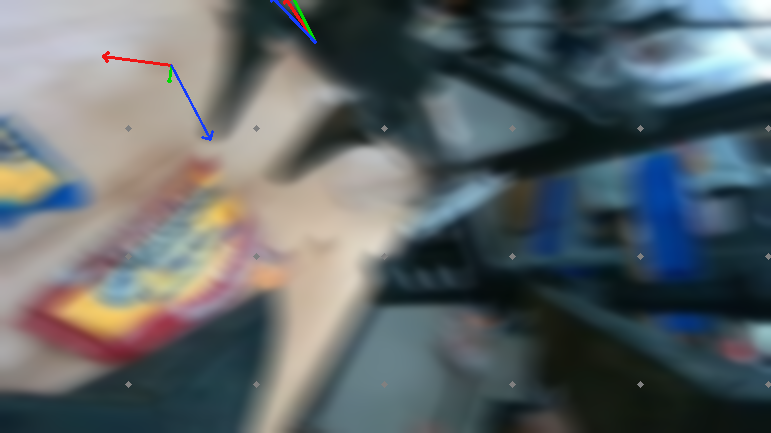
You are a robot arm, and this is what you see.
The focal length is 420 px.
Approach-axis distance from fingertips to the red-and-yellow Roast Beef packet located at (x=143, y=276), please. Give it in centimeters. 11.9
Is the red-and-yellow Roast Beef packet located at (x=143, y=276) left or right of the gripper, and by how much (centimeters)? 13.8 to the left
